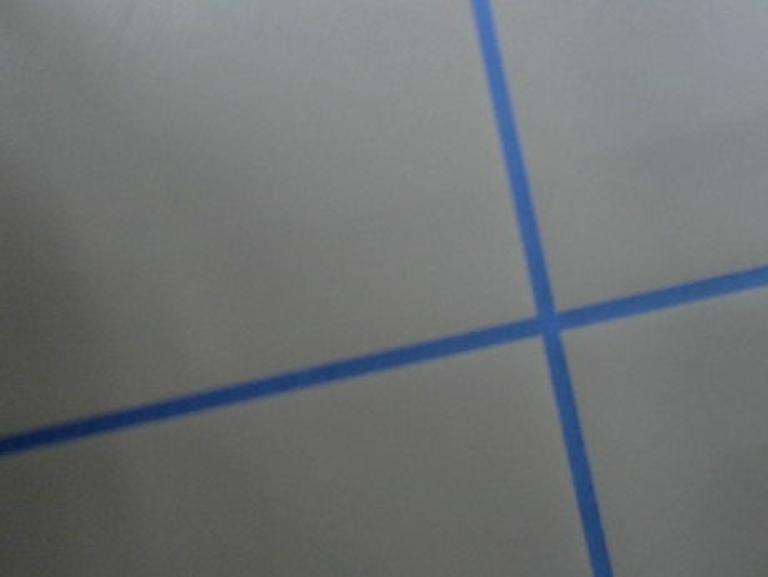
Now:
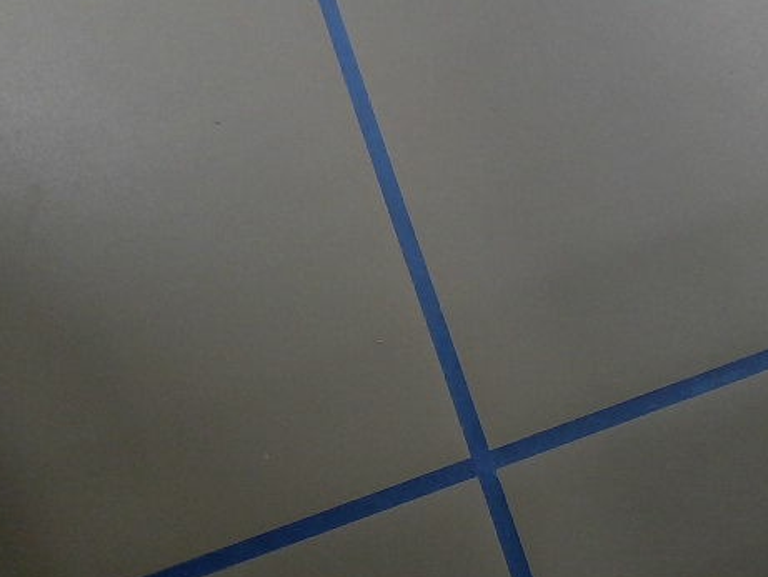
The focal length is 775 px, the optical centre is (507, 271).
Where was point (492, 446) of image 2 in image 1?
[559, 308]
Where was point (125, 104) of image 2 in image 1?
out of view
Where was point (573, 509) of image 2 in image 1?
[633, 379]
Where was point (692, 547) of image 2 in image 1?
[746, 431]
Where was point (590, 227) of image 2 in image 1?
[687, 101]
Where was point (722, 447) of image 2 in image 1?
out of view
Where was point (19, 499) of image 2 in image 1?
[97, 301]
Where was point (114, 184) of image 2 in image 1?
[207, 2]
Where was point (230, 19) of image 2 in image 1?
out of view
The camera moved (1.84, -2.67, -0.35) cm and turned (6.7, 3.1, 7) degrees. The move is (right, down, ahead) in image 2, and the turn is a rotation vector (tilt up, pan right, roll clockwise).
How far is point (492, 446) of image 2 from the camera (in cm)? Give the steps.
Same point in image 1: (559, 308)
Lens distortion: small
Without the rotation = (559, 308) rotated by (-6.7, -3.1, -7) degrees = (527, 395)
Shift in y = 395 − 446 = -51 px
Pixels from centre = 395 − 271 = 124 px
Depth = (focal length × move down − pixels from centre × move ahead) / shift = (775 × (-2.67) − 124 × (-0.35)) / (-51) = (-2069.25 − (-43.4)) / (-51) = -2025.85 / (-51) = 39.7 cm
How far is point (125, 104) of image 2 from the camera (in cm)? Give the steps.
Same point in image 1: out of view, so can't triangulate
Estimated depth ≈ 45.1 cm
